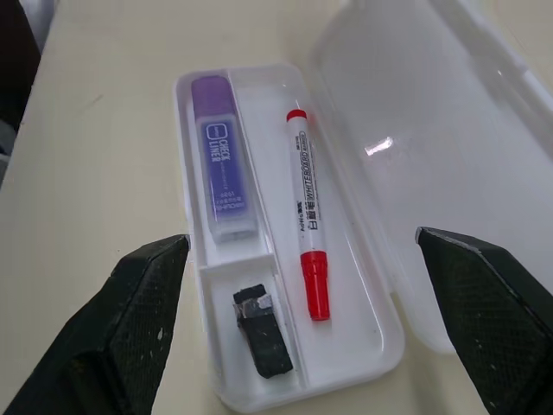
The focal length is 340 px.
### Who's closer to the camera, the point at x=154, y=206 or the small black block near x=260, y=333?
the small black block near x=260, y=333

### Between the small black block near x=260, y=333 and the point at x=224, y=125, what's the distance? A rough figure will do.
12 cm

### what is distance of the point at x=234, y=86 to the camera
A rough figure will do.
24 cm

